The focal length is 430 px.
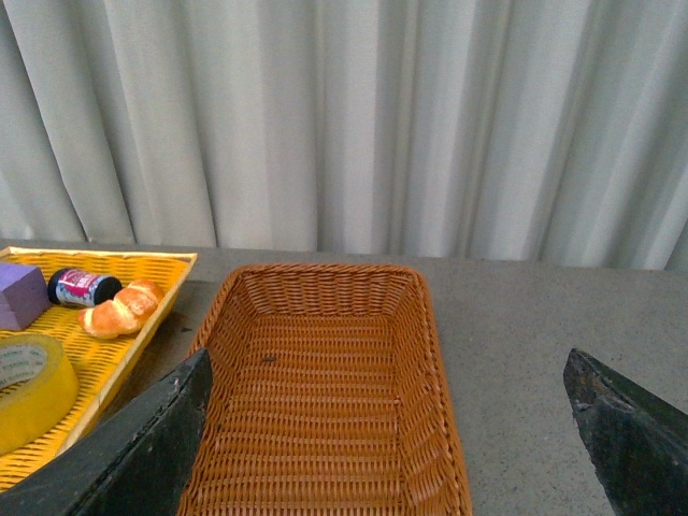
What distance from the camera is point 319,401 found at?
1.389 feet

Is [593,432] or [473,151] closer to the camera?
[593,432]

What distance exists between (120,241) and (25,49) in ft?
1.001

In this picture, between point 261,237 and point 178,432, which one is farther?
point 261,237

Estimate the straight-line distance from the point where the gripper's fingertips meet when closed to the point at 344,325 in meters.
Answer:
0.433

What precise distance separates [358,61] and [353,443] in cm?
47.2

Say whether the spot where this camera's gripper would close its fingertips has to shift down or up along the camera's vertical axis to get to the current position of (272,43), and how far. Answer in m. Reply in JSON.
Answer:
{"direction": "up", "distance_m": 0.305}

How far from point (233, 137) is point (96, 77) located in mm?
214

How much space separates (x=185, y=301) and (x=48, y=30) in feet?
1.289

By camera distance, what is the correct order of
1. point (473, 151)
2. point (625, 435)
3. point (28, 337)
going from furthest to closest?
1. point (473, 151)
2. point (28, 337)
3. point (625, 435)

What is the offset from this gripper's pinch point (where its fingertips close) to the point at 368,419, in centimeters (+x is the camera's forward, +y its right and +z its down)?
(30.4, 1.4, 12.5)

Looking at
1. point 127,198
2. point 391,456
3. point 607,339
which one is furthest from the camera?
point 127,198

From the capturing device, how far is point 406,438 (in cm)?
37.7

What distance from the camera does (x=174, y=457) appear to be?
0.081 meters

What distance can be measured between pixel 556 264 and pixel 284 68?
52.0cm

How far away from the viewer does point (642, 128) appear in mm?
579

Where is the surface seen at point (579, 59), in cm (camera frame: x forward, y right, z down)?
(55.4, 30.7, -26.6)

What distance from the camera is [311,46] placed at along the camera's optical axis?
1.871 ft

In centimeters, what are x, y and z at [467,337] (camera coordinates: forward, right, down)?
(53.2, 15.2, 9.2)

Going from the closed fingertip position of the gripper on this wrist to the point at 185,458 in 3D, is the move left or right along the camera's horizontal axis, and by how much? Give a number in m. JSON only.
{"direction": "left", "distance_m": 0.040}

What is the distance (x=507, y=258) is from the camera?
2.354 feet

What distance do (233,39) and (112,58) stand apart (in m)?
0.181

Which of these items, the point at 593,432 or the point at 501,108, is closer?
the point at 593,432

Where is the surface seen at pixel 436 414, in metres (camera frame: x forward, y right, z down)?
(0.352, 0.076, 0.125)

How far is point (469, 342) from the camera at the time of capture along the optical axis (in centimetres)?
52.4

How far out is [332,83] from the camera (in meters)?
0.600

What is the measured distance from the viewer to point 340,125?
0.627 meters
